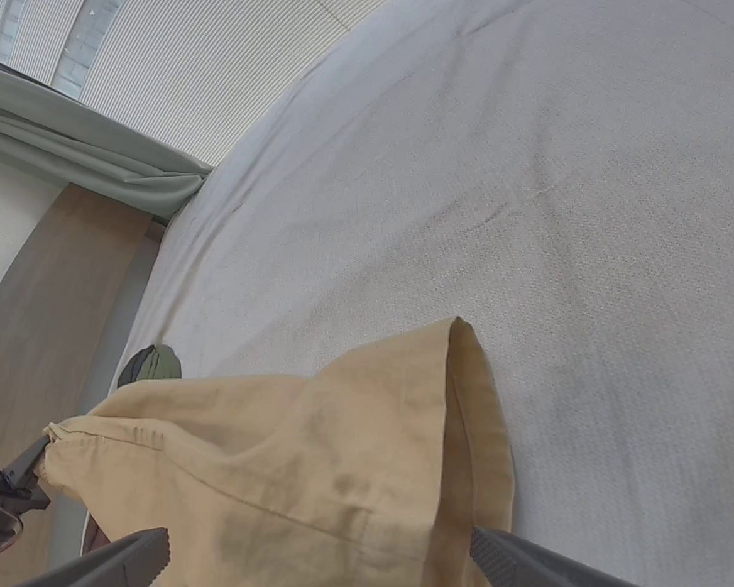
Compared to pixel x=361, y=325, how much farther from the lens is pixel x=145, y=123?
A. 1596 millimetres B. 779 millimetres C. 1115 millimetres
B.
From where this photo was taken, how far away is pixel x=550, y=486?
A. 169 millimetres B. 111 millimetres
B.
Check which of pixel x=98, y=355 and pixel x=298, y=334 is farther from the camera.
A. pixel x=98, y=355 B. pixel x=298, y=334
A.
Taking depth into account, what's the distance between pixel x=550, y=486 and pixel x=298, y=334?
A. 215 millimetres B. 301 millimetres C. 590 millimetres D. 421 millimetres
A.
